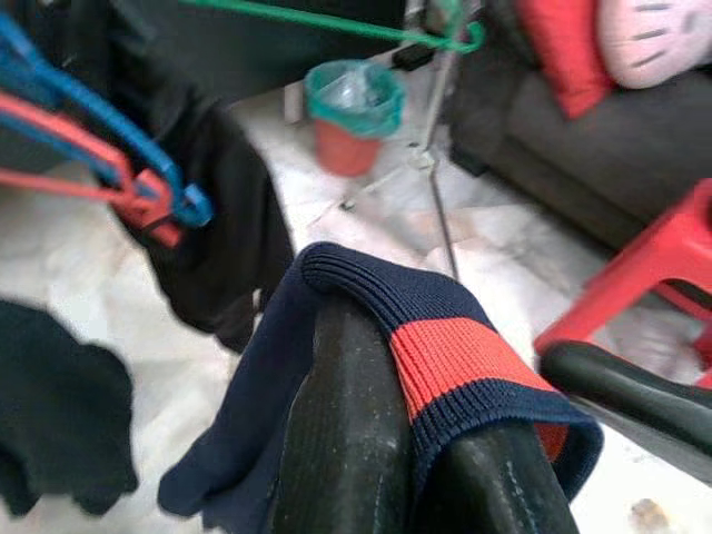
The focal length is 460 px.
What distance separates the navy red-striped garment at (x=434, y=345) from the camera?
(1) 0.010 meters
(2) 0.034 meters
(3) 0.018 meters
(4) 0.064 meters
4
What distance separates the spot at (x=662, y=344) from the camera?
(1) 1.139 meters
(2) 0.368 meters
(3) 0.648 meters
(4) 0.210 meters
1
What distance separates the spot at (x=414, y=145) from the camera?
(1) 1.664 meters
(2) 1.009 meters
2
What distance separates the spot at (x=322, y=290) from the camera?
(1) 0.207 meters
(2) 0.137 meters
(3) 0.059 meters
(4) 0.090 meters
4
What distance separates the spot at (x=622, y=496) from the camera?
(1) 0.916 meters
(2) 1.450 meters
1
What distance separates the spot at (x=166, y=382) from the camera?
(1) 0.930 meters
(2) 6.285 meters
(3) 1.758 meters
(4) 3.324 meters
1
